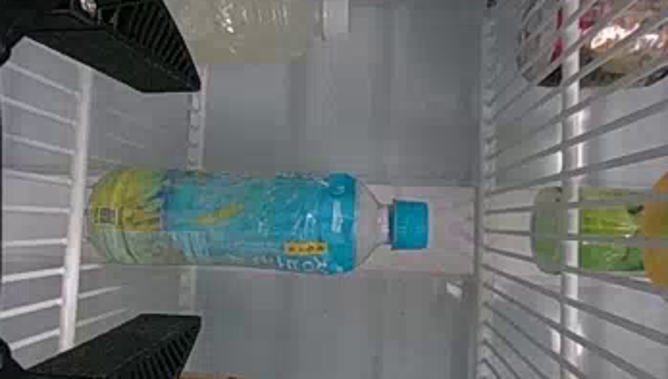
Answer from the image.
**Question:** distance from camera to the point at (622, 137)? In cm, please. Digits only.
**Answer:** 40

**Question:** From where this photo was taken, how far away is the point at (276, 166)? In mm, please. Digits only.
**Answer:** 422

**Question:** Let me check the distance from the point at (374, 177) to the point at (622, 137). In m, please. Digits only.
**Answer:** 0.25

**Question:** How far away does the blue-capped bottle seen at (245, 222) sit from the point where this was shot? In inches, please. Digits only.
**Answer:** 9

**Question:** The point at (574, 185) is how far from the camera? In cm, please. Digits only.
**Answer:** 22

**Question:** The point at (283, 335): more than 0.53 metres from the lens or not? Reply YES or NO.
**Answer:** NO

